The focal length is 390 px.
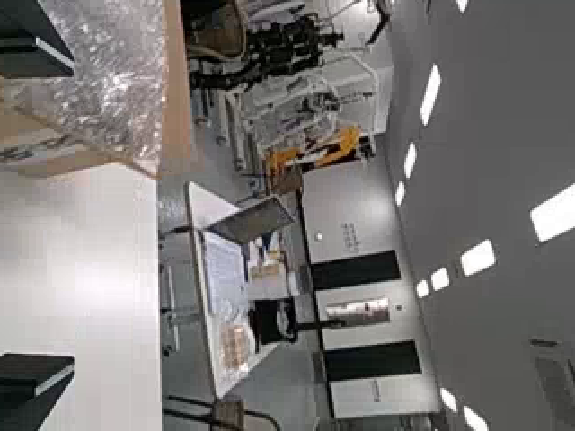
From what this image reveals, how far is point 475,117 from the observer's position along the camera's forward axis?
4408 mm

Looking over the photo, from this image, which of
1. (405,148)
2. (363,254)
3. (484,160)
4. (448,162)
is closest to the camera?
(484,160)

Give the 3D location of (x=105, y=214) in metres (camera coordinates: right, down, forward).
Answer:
(-0.233, -0.001, 0.484)

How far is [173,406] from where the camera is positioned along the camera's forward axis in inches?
84.49

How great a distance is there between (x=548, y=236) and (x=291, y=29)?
8.427 ft

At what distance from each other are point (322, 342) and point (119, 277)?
10.180 metres

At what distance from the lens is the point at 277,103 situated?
5057 mm

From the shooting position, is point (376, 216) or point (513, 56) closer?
point (513, 56)

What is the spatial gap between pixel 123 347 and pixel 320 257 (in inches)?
404.84

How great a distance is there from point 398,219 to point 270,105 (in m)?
6.399

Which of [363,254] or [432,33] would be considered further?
[363,254]

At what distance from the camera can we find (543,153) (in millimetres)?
3189

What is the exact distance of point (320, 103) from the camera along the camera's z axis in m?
4.147

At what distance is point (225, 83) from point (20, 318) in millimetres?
3239

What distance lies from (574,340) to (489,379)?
2599mm

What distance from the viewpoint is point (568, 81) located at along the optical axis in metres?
2.736

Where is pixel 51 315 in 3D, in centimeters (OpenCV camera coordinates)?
(-22.2, 9.4, 35.1)

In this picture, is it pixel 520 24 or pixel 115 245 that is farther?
pixel 520 24

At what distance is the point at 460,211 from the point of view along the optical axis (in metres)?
5.518

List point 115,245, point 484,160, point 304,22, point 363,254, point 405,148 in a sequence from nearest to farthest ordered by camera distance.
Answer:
1. point 115,245
2. point 304,22
3. point 484,160
4. point 405,148
5. point 363,254

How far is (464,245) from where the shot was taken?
5.593 m

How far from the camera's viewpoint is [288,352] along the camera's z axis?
657.0 centimetres

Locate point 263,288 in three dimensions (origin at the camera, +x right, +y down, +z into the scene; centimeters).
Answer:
(-9.2, 27.1, 145.4)
